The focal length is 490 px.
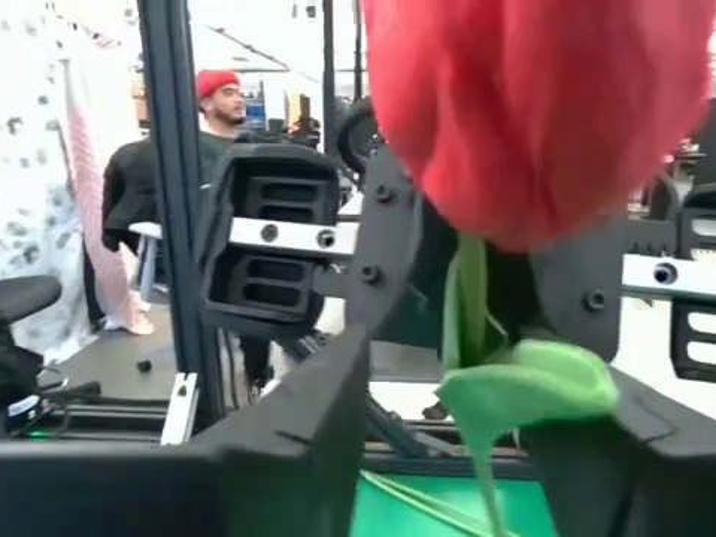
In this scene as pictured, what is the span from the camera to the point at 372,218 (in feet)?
0.422

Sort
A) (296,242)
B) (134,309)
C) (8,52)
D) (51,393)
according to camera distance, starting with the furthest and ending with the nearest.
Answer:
(134,309)
(8,52)
(51,393)
(296,242)

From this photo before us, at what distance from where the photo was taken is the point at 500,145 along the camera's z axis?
2.40 inches

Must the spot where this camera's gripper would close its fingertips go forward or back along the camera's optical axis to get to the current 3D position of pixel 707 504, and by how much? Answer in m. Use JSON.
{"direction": "back", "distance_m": 0.062}

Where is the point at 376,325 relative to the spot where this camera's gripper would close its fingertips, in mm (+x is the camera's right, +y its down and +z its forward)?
(-13, -4, 11)

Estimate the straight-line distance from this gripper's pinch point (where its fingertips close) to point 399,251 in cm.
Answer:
2.8

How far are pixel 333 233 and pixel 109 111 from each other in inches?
130.11

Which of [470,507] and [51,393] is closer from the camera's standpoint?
[470,507]

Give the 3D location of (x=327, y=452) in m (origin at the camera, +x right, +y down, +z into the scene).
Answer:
(-0.004, 0.025, 0.065)

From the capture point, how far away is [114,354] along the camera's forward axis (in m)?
2.695

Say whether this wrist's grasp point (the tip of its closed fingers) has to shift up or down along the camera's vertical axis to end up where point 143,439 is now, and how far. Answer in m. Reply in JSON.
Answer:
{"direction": "down", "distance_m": 0.178}

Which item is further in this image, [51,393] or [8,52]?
[8,52]

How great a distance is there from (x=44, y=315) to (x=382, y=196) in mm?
2913

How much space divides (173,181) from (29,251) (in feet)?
8.140

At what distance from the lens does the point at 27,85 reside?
2.406 m

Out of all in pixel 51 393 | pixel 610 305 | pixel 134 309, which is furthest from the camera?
pixel 134 309

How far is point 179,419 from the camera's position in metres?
0.482

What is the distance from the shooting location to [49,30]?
2493 mm

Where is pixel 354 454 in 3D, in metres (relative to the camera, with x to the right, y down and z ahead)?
(-0.001, 0.033, 0.085)

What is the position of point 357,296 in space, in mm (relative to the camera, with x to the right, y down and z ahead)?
(0, 7, 126)

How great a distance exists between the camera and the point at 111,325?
302.3 cm

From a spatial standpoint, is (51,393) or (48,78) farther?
(48,78)

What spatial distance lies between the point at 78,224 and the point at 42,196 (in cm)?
27.5

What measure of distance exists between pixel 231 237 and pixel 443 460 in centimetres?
41.8

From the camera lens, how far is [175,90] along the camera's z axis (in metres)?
0.437

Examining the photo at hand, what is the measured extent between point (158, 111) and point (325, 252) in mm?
363

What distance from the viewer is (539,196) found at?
6.2 centimetres
